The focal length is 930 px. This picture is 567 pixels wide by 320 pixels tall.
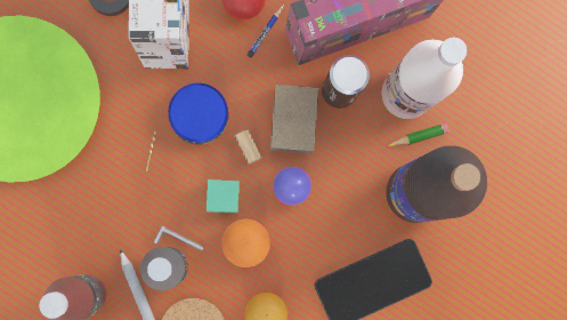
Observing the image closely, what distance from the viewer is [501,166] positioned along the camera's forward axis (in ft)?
4.488

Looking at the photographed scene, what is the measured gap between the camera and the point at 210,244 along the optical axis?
1.339 m

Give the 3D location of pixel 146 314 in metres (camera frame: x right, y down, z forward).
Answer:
(-0.193, 0.218, 1.310)

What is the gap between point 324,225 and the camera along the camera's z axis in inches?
53.08

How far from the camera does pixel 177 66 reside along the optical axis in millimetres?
1344

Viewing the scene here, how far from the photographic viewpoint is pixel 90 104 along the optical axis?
4.375ft

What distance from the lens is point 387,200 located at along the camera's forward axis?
1.353 metres

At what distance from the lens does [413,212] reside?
1.218 meters

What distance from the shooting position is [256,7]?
4.349 feet

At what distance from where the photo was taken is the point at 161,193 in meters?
1.342

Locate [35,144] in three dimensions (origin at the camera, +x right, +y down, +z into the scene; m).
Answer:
(-0.352, -0.022, 1.336)

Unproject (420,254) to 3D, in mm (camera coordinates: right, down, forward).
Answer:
(198, 136, 1343)
